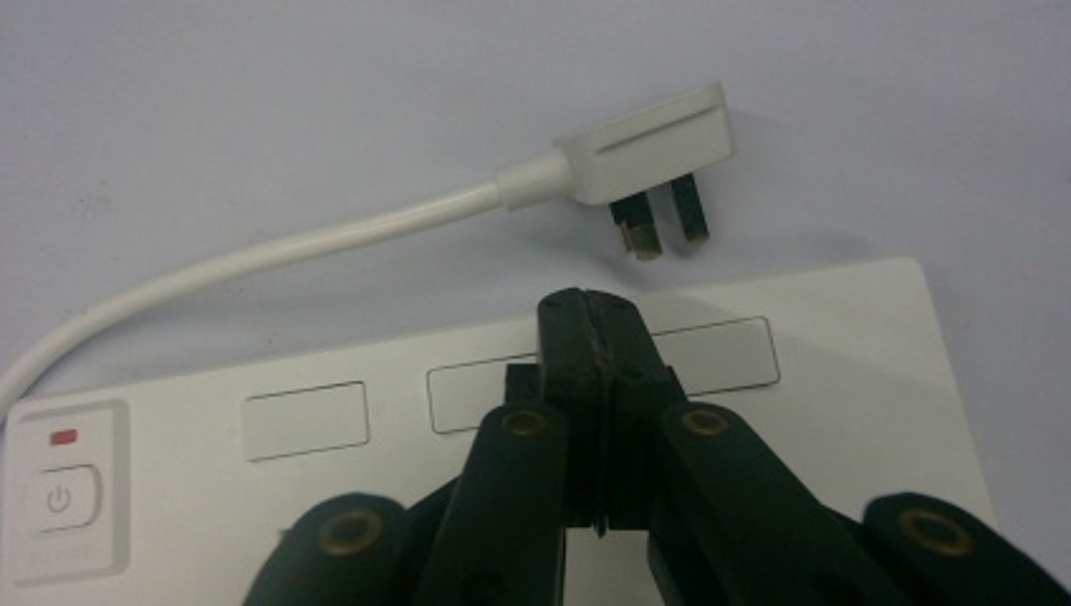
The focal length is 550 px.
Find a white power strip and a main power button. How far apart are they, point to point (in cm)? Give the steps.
White power strip: at (165, 470), depth ≈ 12.5 cm
Main power button: at (61, 503), depth ≈ 12.5 cm
Offset across the image ≈ 2.5 cm
Depth offset = 12.5 - 12.5 = 0.0 cm
Total distance = √(offset across the image² + depth offset²) = √(2.5² + 0.0²) = 2.5 cm
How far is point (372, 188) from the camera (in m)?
0.157
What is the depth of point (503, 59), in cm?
15.7
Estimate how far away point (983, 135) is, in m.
0.135
